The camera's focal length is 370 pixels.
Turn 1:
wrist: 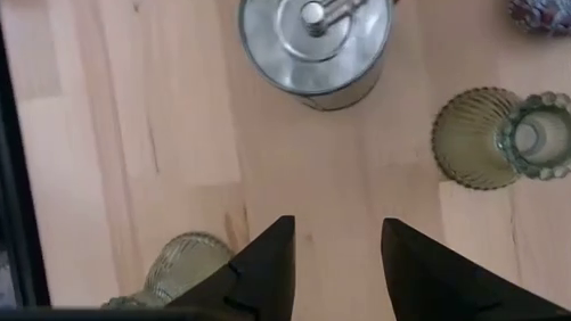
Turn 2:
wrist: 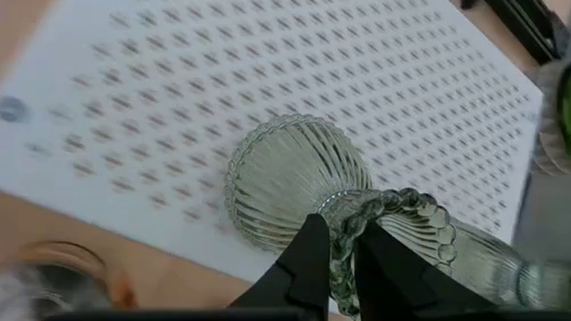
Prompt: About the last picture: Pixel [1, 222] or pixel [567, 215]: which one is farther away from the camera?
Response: I think pixel [567, 215].

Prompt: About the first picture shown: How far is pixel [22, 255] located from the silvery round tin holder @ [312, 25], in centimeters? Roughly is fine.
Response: Just about 31 centimetres.

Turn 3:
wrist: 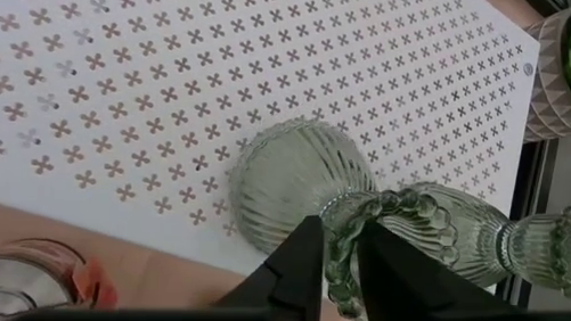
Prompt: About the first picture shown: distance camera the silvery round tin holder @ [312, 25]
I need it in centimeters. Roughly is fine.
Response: It's 17 centimetres away.

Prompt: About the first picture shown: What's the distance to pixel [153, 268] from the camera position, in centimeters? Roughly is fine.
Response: About 27 centimetres from the camera.

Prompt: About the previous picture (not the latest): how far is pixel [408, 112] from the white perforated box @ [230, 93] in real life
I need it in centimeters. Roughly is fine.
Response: About 12 centimetres apart.

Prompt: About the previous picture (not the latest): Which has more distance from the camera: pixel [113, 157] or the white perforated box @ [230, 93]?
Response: The white perforated box @ [230, 93] is deeper.

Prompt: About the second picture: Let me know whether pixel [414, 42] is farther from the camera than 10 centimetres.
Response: Yes

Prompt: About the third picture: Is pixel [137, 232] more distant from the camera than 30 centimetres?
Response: No

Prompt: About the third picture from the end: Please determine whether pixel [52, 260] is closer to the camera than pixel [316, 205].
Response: No

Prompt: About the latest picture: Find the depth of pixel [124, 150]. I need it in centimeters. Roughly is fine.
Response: The camera is 16 centimetres from pixel [124, 150].

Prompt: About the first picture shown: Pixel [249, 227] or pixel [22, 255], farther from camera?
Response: It's pixel [22, 255].

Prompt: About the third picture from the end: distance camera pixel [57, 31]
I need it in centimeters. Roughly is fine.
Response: About 31 centimetres from the camera.

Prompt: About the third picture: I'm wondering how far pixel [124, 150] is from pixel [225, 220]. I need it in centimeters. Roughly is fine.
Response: Around 5 centimetres.

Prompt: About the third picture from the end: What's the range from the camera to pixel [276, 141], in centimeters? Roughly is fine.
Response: I'd say 27 centimetres.

